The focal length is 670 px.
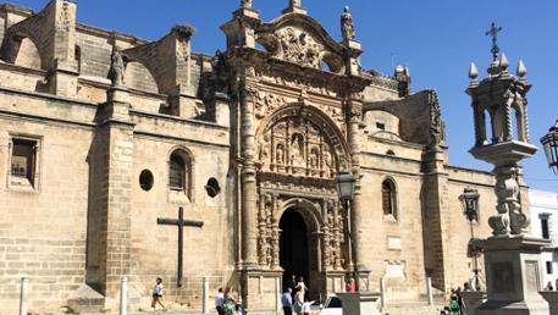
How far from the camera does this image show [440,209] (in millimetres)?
33067

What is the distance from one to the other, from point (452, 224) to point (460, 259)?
6.33ft

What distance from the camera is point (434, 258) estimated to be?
33.0 m

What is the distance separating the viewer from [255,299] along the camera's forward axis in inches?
990

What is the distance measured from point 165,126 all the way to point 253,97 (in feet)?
15.0

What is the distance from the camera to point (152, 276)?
22.9m

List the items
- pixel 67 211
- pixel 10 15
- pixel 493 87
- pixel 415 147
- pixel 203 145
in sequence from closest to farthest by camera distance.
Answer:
pixel 493 87
pixel 67 211
pixel 203 145
pixel 10 15
pixel 415 147

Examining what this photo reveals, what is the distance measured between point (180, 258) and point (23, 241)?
566 centimetres

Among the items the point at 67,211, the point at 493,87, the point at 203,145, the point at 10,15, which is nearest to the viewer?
the point at 493,87

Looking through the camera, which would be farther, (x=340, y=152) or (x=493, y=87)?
(x=340, y=152)

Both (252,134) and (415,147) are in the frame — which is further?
(415,147)

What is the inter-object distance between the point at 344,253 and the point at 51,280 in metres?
13.3

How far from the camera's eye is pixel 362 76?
102 ft

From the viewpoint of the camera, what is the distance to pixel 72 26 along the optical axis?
84.5 feet

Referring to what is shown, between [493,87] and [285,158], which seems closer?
[493,87]

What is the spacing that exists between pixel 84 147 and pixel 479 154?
13828mm

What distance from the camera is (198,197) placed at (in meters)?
24.7

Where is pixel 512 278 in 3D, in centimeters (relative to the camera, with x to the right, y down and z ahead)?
(402, 210, 1167)

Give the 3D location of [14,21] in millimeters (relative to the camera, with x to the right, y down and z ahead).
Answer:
(-12159, -6252, 30116)

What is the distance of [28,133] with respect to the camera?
2078 cm

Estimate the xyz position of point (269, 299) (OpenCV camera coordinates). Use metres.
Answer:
(-0.38, 5.50, 25.71)

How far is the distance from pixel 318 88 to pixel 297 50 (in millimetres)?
1985

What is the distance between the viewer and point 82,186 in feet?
71.6
